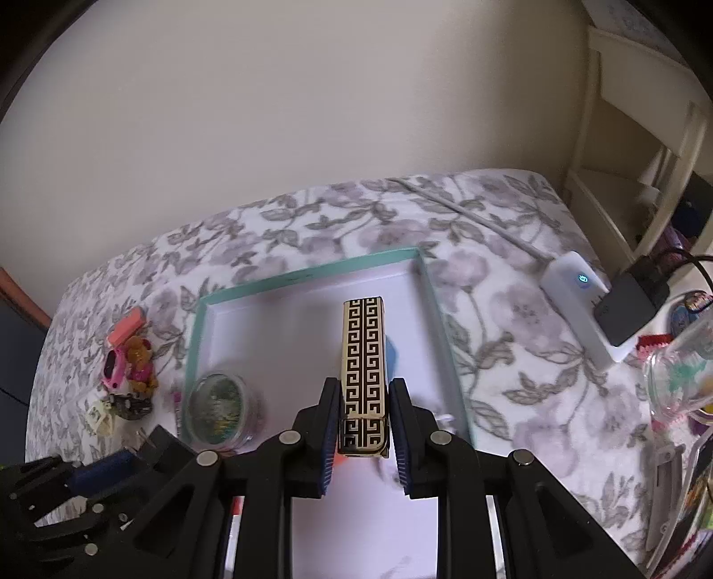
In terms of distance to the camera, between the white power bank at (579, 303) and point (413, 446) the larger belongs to the white power bank at (579, 303).
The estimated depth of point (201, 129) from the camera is 11 inches.
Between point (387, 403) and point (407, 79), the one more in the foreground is point (387, 403).
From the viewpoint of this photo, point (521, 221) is 11 inches away.
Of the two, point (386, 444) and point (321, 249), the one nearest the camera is point (386, 444).
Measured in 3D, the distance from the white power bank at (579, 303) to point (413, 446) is 8 inches.
